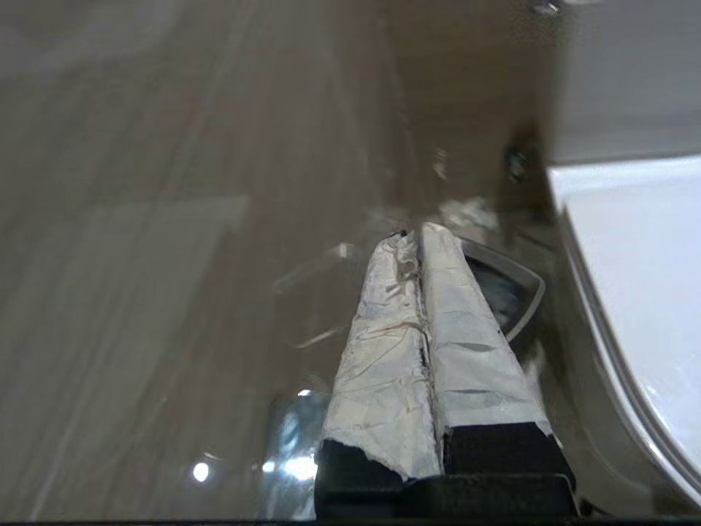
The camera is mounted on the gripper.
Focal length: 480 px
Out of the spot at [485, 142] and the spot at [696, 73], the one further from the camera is the spot at [485, 142].
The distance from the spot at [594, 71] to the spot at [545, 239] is 61.5 cm.
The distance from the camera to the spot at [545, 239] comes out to 116.5 cm.
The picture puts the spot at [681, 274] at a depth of 61.1 cm.
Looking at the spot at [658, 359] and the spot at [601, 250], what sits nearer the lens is the spot at [658, 359].
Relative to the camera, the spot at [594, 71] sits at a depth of 60.6 cm.
